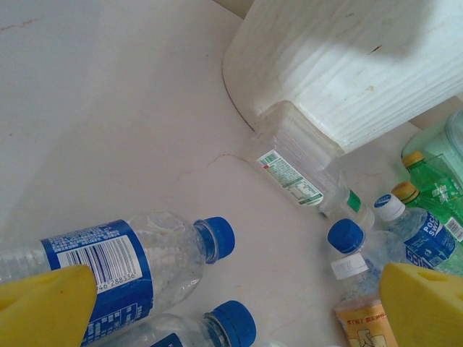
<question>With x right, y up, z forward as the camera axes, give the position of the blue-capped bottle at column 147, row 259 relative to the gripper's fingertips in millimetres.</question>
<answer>(-45, -10, 53)</answer>
